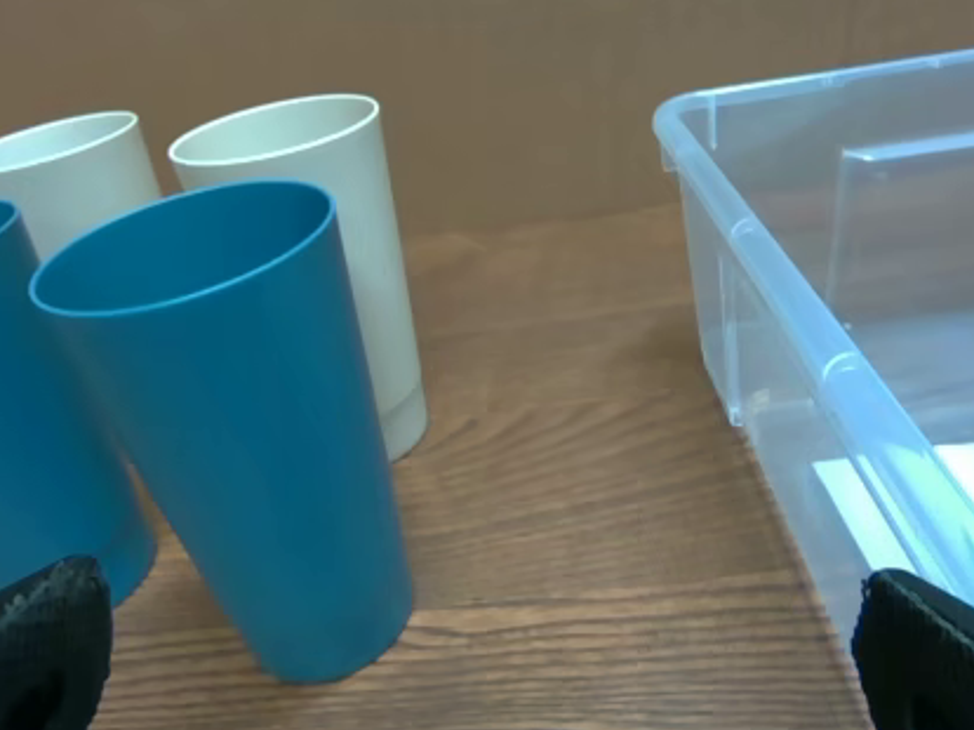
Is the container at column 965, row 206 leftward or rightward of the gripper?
right
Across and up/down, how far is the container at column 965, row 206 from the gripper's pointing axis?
0.250 metres to the right, then 0.046 metres down
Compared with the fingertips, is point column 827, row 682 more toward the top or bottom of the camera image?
bottom
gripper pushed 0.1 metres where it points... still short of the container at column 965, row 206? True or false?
true
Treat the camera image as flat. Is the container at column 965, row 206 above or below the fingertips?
above
